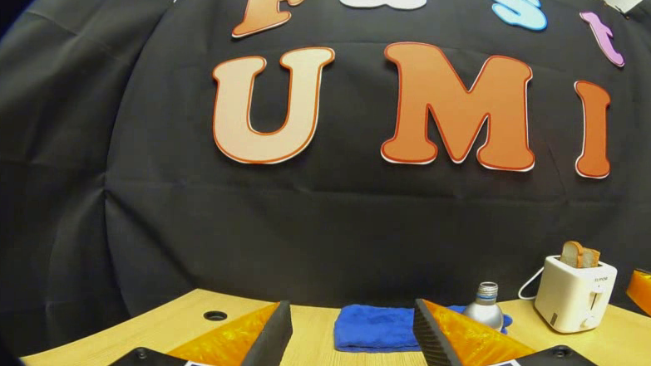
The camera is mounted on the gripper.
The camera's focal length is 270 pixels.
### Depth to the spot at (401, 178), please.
0.549 m

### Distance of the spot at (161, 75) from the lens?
0.633 m

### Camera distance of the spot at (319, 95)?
0.576 m

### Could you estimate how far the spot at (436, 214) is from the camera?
0.537 m

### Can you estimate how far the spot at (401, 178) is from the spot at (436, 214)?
0.120 m

